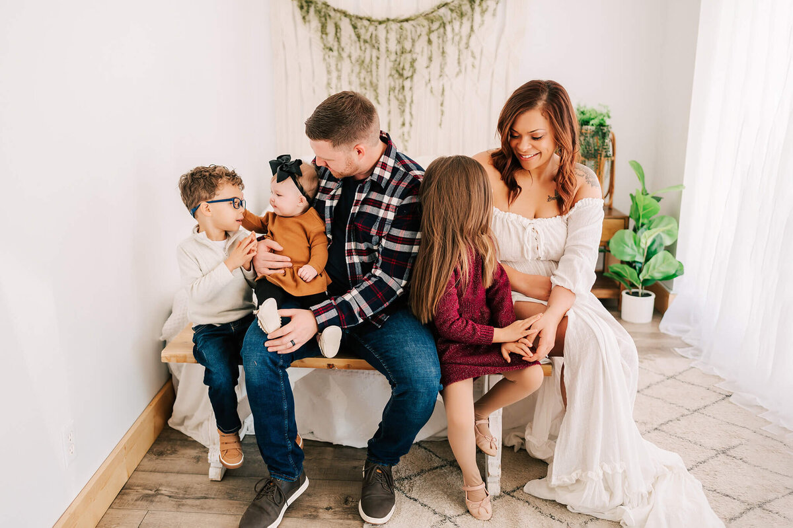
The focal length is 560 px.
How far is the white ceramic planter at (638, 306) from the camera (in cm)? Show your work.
Edges: (621, 307), (653, 307)
Real span ≈ 17.3 cm
Span in the image = 653 − 621 = 32 px
Distance = focal length × real span / span in the image = 560 × 17.3 / 32 = 302.8 cm
